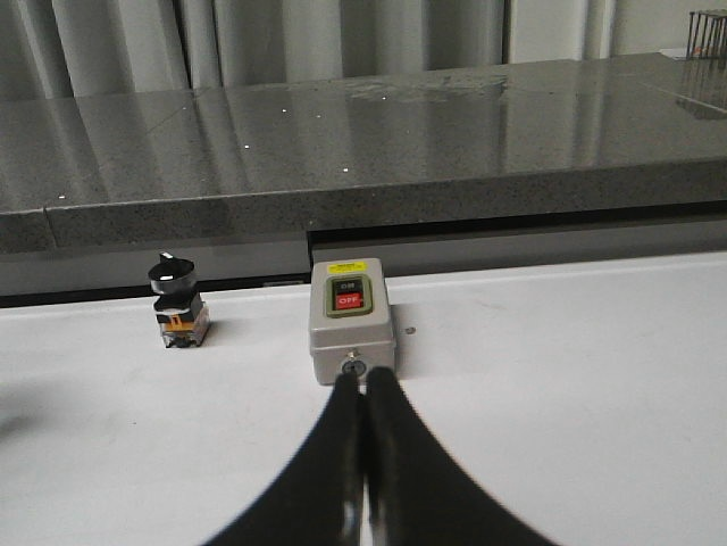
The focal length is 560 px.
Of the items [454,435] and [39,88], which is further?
[39,88]

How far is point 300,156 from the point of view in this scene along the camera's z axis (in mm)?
586

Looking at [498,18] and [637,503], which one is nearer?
[637,503]

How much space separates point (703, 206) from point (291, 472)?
0.550 metres

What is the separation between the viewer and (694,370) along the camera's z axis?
38.4cm

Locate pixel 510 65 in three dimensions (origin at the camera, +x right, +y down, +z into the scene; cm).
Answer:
(27.3, -35.2, 102.2)

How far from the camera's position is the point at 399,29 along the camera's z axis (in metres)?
1.037

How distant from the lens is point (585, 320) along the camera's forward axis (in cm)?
44.6

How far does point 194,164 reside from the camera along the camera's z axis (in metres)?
0.586

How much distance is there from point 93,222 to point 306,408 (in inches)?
10.26

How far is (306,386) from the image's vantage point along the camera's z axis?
400mm

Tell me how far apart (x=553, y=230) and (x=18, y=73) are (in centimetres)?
100.6

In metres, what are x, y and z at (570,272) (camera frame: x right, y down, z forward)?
(0.194, 0.012, 0.517)

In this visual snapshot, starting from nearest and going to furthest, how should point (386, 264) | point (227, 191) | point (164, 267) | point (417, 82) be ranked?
point (164, 267)
point (227, 191)
point (386, 264)
point (417, 82)

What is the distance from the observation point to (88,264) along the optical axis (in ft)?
1.710

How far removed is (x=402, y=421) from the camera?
0.293ft

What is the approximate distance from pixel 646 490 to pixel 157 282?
0.347m

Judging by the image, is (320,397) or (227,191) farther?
(227,191)

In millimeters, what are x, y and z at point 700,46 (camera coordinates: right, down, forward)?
(574, -360, 950)

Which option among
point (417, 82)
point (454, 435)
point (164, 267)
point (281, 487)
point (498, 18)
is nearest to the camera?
point (281, 487)

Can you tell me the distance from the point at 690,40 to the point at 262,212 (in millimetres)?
861

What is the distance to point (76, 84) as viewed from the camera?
1.020m
